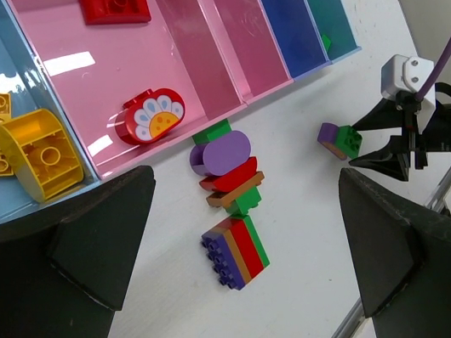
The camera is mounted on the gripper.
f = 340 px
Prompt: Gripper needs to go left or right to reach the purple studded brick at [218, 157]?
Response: left

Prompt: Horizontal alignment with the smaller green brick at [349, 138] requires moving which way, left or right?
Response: right

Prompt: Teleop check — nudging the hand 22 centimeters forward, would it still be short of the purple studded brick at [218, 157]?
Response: No

